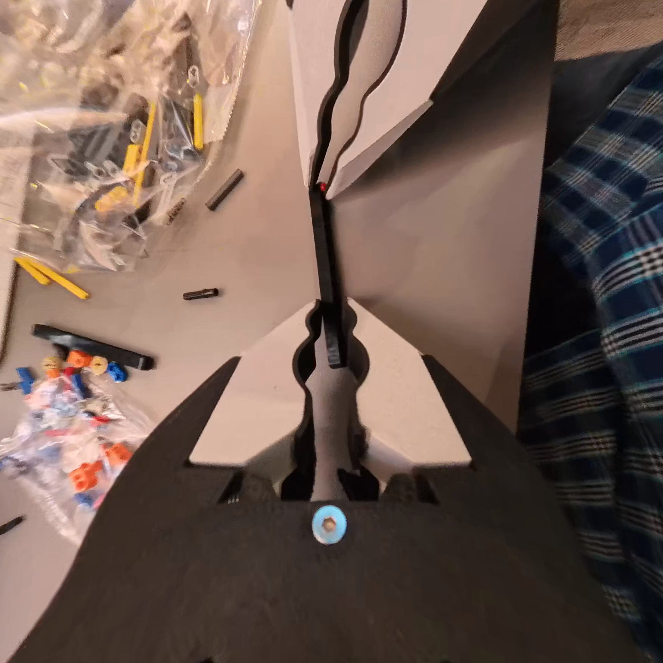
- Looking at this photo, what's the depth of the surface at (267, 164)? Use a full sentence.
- The estimated depth of the surface at (267, 164) from the camera is 0.173 meters.
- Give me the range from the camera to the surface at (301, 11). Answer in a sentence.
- The distance between the camera and the surface at (301, 11) comes out to 0.100 meters.
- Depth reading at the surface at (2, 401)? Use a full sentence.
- The camera sees the surface at (2, 401) at a depth of 0.208 meters.
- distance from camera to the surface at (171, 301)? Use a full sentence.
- In camera coordinates, the surface at (171, 301) has a depth of 0.180 meters.
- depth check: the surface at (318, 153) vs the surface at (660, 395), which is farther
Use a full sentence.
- As for the surface at (318, 153) and the surface at (660, 395), the farther away is the surface at (318, 153).
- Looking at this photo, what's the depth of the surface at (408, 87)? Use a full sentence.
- Along the camera's viewing axis, the surface at (408, 87) is 0.106 meters out.
